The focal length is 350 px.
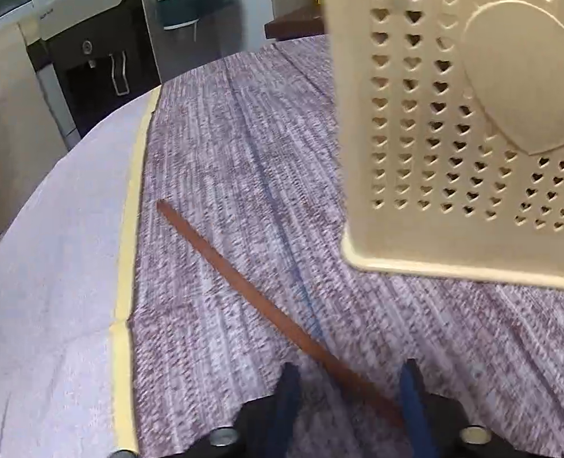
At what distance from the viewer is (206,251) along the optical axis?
0.594 feet

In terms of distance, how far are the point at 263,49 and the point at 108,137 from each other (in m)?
0.26

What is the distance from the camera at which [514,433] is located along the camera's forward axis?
0.290 feet

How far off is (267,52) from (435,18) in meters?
0.42

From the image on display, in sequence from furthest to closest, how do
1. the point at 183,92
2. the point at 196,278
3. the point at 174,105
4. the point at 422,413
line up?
the point at 183,92 > the point at 174,105 > the point at 196,278 > the point at 422,413

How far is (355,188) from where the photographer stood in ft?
0.42

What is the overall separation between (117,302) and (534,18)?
0.20 meters

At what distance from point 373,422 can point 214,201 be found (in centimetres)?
15.3

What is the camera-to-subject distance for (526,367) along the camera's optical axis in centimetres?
10.5

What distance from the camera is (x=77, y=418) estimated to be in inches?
4.88

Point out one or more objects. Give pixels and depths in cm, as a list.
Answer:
- yellow strip (130,240): 20.1 cm
- worktop (211,171): 23.7 cm
- chopstick (257,292): 15.6 cm
- cream holder (509,97): 8.1 cm

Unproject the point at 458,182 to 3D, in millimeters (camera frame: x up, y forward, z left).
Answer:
(18, 111, -60)

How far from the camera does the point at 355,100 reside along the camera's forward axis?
10.2cm

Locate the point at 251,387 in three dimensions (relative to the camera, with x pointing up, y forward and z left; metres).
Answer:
(-0.059, 0.124, 0.013)

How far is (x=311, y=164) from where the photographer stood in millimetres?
222

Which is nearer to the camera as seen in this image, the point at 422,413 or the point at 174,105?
the point at 422,413

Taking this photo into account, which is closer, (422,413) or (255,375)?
(422,413)

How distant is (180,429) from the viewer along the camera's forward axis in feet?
0.38
